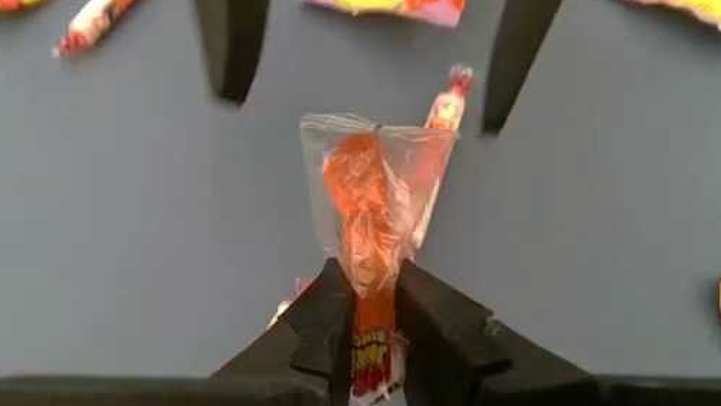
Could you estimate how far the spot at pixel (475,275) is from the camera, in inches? 6.5
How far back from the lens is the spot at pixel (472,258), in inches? 6.6
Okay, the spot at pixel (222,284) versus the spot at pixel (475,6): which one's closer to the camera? spot at pixel (222,284)
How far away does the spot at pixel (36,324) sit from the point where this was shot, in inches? 6.2
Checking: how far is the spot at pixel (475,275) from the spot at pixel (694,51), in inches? 5.7
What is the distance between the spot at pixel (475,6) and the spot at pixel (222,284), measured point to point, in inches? 6.6
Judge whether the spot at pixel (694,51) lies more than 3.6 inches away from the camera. yes
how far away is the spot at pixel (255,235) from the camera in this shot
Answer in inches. 6.8
